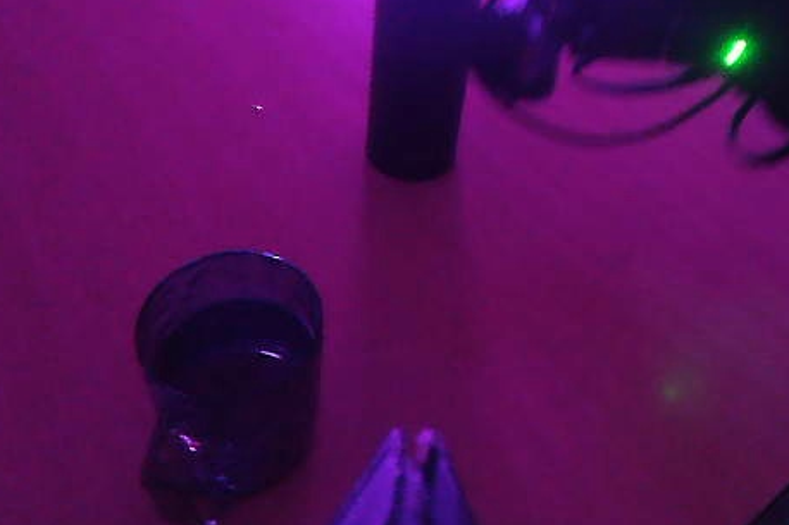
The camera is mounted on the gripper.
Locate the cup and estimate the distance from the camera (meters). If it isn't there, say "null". (x=233, y=362), 0.404 meters
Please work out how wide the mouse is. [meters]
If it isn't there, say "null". null
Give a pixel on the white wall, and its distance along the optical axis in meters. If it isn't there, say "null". null
